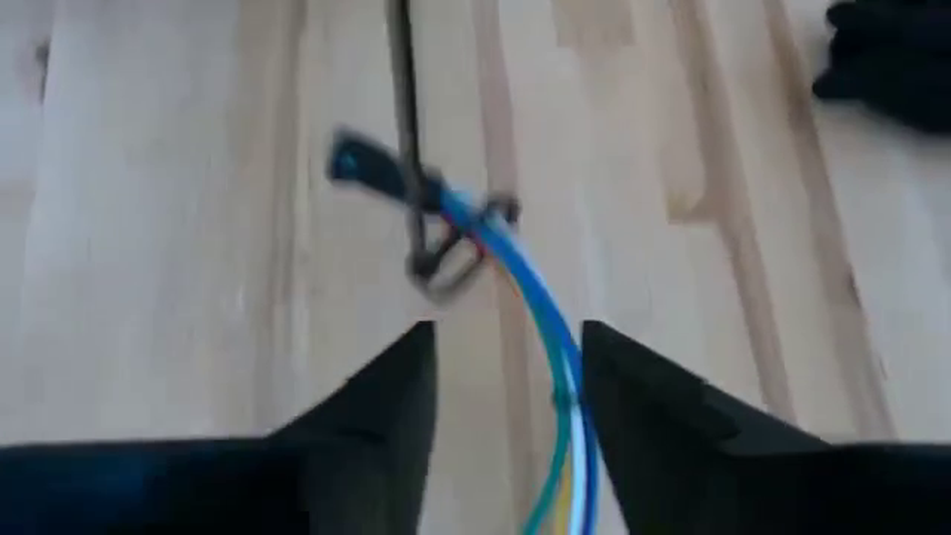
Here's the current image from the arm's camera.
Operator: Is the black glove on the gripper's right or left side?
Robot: right
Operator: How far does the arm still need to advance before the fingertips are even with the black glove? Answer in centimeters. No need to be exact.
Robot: 15 centimetres
